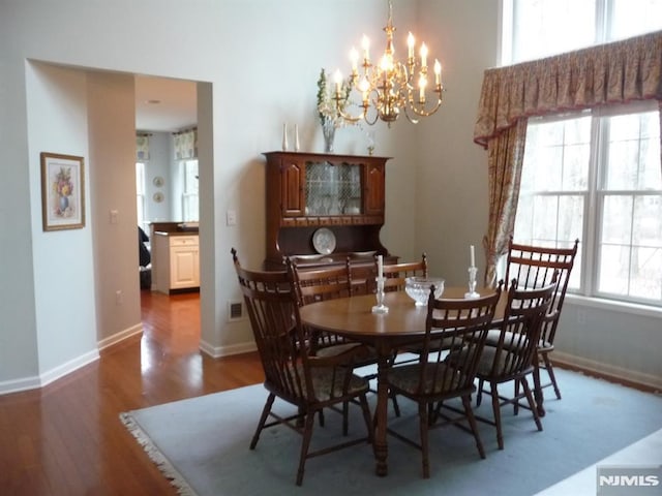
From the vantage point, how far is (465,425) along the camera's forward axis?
3.27m

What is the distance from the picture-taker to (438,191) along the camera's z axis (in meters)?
5.56

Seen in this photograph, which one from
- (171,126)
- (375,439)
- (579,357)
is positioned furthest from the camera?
(171,126)

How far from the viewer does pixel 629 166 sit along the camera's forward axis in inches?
160

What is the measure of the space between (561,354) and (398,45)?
3313 mm

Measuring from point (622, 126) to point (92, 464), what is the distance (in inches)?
162

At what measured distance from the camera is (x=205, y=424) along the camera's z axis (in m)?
3.26

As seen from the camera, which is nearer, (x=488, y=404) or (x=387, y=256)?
(x=488, y=404)

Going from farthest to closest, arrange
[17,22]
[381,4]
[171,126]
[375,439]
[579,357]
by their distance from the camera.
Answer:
1. [171,126]
2. [381,4]
3. [579,357]
4. [17,22]
5. [375,439]

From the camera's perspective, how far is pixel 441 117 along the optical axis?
5457 millimetres

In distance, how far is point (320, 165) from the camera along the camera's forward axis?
4.82 metres

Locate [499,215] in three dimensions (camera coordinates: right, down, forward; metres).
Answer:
(1.45, -0.28, 4.75)

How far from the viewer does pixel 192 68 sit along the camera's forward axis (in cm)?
430

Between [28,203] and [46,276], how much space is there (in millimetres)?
539

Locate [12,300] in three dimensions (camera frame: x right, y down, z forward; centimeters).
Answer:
(-215, 35, 372)

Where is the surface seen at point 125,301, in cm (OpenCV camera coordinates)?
(-194, 50, 520)

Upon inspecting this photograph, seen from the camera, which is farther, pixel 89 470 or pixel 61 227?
pixel 61 227

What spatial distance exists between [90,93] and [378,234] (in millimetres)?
2843

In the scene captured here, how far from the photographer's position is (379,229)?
534cm

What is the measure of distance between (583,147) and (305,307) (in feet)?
8.82

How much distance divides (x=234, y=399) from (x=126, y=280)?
83.9 inches

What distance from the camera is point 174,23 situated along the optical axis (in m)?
4.20
